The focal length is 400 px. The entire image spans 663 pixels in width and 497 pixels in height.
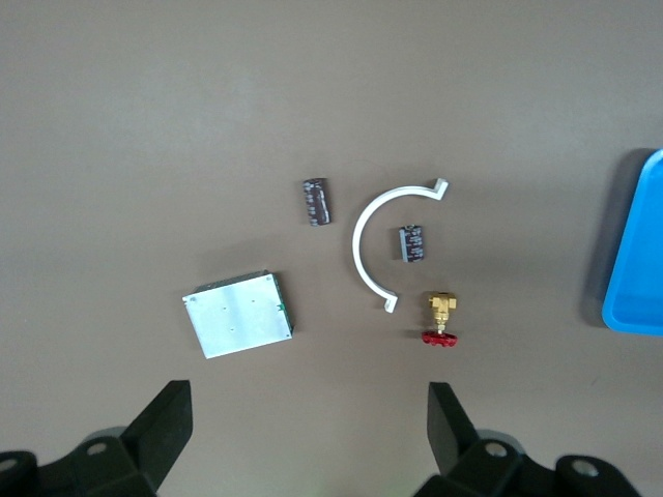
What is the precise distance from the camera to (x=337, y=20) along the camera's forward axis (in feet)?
1.662

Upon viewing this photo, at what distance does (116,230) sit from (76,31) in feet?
0.845

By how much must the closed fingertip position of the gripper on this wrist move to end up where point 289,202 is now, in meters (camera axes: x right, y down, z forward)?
(-0.053, -0.133, 0.397)

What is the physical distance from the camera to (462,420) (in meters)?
0.121

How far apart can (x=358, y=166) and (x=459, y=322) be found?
0.912 feet

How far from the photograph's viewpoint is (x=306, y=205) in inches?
22.14

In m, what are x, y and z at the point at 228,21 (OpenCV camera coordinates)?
(-0.135, -0.294, 0.505)

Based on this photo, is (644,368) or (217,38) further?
(644,368)

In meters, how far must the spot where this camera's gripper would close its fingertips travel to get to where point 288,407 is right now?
0.512

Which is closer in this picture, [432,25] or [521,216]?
[432,25]

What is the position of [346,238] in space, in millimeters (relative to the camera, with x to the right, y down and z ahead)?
(17, -20, 574)

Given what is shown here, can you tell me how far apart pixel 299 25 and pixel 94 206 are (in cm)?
37.2

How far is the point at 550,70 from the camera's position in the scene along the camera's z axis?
0.523 meters

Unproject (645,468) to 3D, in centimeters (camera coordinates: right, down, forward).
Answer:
(52.2, 36.2, 67.2)

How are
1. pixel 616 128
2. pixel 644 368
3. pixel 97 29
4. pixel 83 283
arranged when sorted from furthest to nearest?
pixel 644 368 → pixel 83 283 → pixel 616 128 → pixel 97 29

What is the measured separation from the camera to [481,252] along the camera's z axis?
58.0cm

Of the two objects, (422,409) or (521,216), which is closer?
(521,216)

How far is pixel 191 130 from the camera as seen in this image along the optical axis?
537 millimetres

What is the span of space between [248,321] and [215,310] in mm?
47

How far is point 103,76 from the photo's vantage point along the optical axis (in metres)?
0.519

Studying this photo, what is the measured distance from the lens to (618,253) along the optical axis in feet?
1.804

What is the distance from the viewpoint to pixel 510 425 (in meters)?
0.650

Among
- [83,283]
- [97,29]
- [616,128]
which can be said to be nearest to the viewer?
[97,29]

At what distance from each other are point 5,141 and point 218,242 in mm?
311

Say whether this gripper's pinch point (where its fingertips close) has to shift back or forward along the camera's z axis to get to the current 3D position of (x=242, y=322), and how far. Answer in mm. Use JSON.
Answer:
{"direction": "forward", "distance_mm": 397}

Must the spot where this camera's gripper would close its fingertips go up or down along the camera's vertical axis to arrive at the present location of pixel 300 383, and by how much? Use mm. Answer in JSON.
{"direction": "down", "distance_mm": 142}

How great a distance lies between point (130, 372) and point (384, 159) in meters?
0.502
